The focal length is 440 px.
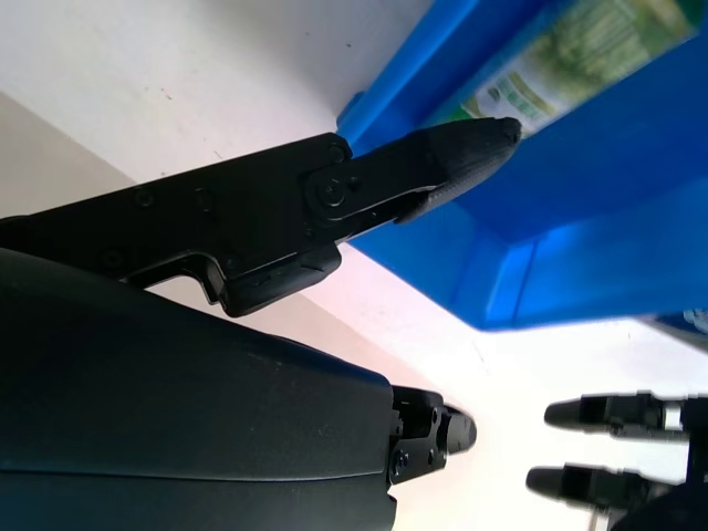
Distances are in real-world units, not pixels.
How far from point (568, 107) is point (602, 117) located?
0.041 metres

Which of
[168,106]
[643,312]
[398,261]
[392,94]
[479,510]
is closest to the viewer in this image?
[392,94]

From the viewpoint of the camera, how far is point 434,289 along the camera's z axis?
0.969 feet

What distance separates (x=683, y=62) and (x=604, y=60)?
4.2 centimetres

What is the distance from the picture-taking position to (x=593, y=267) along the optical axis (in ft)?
0.810

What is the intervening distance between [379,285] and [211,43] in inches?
11.63

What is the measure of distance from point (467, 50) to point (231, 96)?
19.0cm

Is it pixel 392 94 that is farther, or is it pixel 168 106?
pixel 168 106

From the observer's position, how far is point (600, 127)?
0.717 feet

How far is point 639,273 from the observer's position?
8.76 inches

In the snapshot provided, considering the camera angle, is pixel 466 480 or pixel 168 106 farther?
pixel 466 480

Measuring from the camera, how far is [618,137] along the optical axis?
0.717 feet

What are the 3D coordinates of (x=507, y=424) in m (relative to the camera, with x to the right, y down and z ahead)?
(0.260, 0.285, 0.781)

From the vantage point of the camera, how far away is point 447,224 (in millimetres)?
306

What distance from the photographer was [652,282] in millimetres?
215

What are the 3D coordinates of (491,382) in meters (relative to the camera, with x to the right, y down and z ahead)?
(0.184, 0.166, 0.622)

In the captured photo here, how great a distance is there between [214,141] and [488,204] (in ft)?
0.800

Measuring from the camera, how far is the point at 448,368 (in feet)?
2.126

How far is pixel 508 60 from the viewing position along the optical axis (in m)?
0.184

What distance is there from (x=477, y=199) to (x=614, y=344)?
0.222 m

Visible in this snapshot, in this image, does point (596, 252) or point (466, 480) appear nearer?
point (596, 252)

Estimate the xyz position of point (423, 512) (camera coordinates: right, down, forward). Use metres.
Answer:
(0.143, 0.588, 1.031)

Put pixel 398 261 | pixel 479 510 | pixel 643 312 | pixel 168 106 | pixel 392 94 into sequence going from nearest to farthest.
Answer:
pixel 392 94
pixel 643 312
pixel 398 261
pixel 168 106
pixel 479 510
